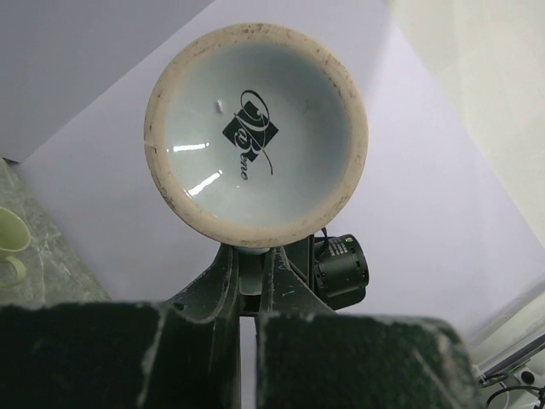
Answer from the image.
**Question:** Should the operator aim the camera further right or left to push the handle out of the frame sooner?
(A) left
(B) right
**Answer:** B

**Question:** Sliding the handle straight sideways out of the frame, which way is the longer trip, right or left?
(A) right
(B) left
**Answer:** A

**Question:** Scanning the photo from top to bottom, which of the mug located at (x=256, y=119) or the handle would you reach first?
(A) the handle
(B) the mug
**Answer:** B

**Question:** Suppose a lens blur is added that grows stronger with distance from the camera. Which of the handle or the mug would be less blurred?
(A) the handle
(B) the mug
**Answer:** B

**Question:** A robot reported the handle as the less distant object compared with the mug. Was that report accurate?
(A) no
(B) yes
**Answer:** A

